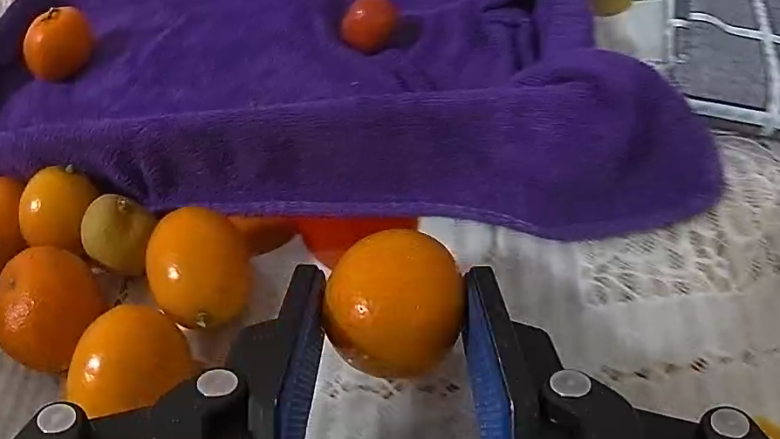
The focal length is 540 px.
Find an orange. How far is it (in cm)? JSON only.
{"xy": [394, 292], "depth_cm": 10.2}
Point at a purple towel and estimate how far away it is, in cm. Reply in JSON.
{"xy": [220, 92], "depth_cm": 22.1}
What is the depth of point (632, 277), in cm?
13.5
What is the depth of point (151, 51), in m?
0.26
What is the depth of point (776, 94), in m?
0.14
